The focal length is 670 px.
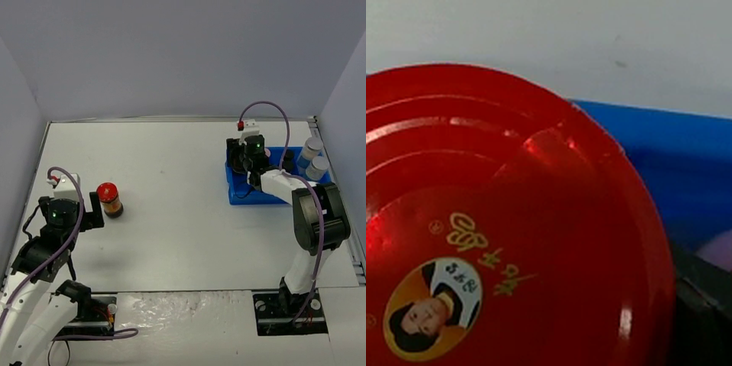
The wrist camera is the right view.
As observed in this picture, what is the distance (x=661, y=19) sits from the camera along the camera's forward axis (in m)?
0.272

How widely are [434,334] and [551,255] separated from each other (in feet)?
0.066

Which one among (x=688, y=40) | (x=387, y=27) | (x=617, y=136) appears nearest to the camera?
(x=617, y=136)

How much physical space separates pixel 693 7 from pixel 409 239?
212 millimetres

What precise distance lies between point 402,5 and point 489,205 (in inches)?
6.94

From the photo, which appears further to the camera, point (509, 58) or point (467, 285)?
point (509, 58)

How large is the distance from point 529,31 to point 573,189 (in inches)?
6.70

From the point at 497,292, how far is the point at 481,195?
0.014m

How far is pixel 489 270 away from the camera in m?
0.097

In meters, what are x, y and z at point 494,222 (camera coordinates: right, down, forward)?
(-0.008, 0.006, 0.098)

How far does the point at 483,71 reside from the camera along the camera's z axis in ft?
0.341

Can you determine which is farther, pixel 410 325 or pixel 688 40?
pixel 688 40

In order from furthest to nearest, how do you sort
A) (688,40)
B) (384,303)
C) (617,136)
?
(688,40) > (617,136) > (384,303)

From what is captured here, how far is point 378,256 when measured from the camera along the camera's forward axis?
9.4 centimetres

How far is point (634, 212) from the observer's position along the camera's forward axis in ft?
0.340

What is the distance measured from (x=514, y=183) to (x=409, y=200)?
16mm

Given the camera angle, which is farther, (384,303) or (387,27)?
(387,27)

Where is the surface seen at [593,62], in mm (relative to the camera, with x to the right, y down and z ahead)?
(17, -47, 263)

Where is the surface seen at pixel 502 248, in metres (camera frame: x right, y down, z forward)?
(-0.007, 0.009, 0.098)

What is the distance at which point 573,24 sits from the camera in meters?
0.264

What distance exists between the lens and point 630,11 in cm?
27.0

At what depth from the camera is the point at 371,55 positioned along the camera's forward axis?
0.807 feet

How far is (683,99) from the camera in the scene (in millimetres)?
268
